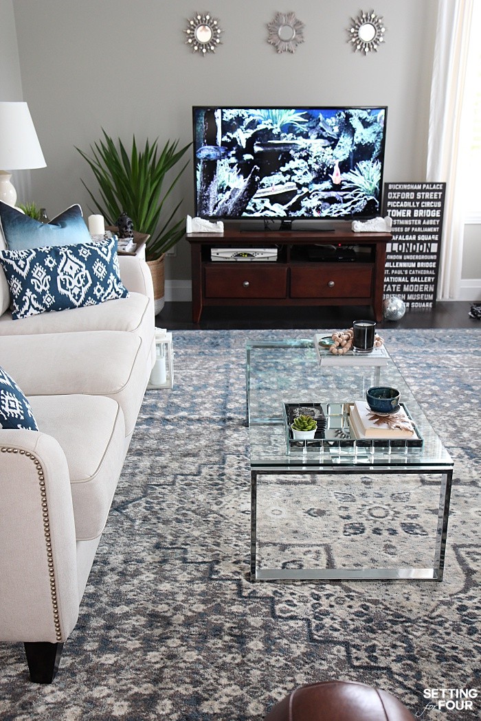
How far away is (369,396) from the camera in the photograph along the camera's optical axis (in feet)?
7.36

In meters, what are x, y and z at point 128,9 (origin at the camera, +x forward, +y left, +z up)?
(4.75, 0.76, 2.39)

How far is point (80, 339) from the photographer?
2.79 meters

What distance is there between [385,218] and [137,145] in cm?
185

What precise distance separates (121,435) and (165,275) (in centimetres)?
329

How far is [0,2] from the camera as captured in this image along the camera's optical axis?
14.8 ft

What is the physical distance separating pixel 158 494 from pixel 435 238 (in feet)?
10.8

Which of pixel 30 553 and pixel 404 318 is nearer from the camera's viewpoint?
pixel 30 553

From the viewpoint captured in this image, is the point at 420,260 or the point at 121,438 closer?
the point at 121,438

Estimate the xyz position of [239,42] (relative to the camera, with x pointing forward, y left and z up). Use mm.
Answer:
(4812, 7, 2191)

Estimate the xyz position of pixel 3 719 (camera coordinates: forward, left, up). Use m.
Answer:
(1.60, 0.54, -0.82)

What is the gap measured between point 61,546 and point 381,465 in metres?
0.91

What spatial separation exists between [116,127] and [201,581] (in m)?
3.80

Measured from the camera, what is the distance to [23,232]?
3.23 m

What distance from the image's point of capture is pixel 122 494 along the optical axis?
2586mm

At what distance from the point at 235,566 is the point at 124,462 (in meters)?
0.83

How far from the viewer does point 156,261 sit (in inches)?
195

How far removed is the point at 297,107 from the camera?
4.63m

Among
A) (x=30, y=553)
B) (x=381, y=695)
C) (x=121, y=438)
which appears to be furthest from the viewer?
(x=121, y=438)

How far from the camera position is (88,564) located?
1.93 m

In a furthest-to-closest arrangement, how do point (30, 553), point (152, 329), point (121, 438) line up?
point (152, 329)
point (121, 438)
point (30, 553)

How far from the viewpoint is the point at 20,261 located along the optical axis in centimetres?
308

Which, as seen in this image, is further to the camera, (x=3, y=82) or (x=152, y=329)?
(x=3, y=82)
